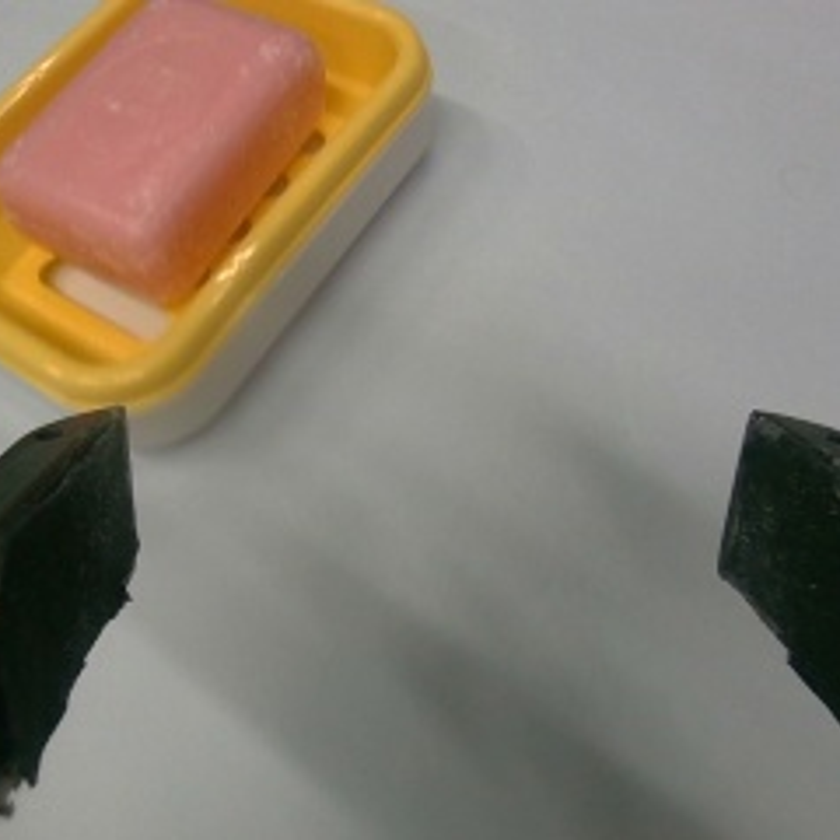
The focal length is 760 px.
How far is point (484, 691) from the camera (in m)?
0.157
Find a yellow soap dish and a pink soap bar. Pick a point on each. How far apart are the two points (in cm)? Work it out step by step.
Yellow soap dish: at (15, 285), depth: about 19.7 cm
Pink soap bar: at (138, 169), depth: about 17.2 cm
Difference in the image plane: about 4.5 cm
Depth difference = 19.7 - 17.2 = 2.5 cm
Total distance = sqrt(difference in the image plane^2 + depth difference^2) = sqrt(4.5^2 + 2.5^2) = 5.1 cm
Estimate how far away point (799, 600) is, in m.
0.084
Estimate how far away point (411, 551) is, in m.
0.171
